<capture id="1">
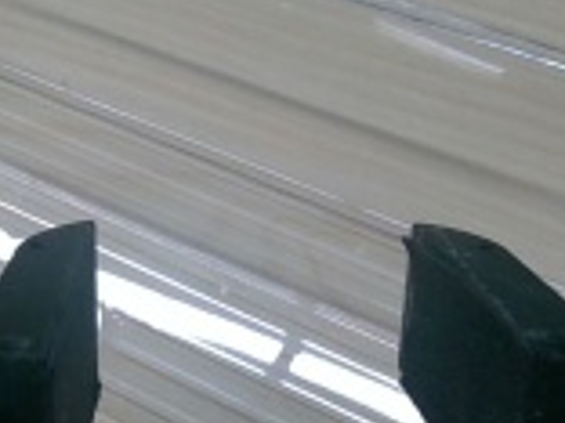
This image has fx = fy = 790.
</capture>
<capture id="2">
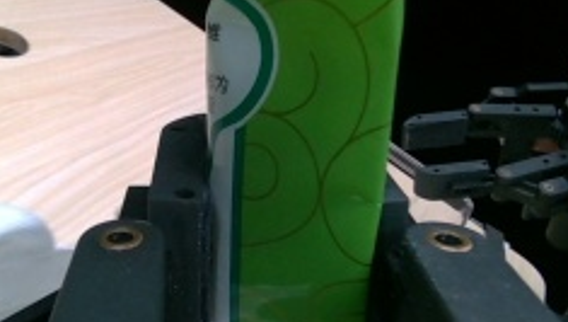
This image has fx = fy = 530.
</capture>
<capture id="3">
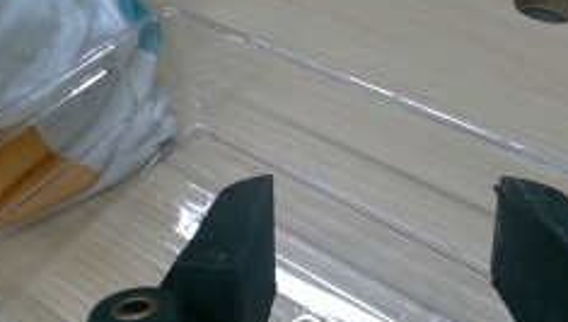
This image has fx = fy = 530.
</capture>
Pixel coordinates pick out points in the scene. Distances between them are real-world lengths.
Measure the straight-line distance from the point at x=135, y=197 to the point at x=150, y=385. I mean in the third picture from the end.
They're about 0.062 m apart.
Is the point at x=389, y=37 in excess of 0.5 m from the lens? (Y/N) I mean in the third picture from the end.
N
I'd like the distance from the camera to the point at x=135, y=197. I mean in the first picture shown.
0.237 m, roughly.
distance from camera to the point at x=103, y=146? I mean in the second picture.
Depth: 0.392 m.
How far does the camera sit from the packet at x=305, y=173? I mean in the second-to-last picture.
Estimated at 0.077 m.
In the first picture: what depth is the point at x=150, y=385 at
It's about 0.203 m away.
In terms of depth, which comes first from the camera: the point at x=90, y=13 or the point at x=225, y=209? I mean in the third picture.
It looks like the point at x=225, y=209 is nearer.
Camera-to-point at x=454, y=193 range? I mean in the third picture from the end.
About 0.246 m from the camera.
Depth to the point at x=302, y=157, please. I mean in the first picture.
Its depth is about 0.250 m.
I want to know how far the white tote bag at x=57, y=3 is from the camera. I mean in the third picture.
The white tote bag at x=57, y=3 sits about 0.234 m away.
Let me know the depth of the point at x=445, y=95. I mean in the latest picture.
Depth: 0.316 m.
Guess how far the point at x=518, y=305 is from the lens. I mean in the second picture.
About 0.066 m.
